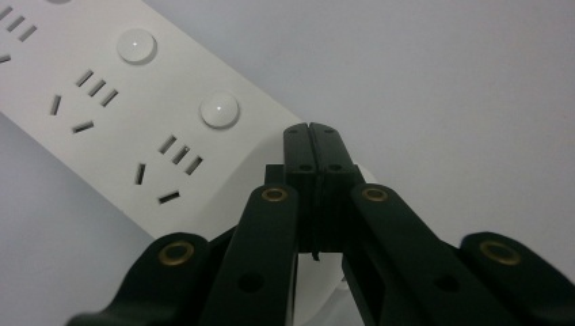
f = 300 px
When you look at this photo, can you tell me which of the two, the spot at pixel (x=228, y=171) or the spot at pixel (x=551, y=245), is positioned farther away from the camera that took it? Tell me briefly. The spot at pixel (x=551, y=245) sits farther back.
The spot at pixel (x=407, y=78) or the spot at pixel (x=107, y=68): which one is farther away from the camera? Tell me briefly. It would be the spot at pixel (x=407, y=78).
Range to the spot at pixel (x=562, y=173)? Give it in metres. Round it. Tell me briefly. Roughly 0.15 meters.
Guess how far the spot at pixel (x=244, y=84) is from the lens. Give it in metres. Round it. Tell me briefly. The depth is 0.12 meters.
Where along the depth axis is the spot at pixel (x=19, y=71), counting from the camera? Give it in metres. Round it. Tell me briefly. It's about 0.11 meters away.
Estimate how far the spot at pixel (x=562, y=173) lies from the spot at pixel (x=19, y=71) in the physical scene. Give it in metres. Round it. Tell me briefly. My estimate is 0.25 meters.
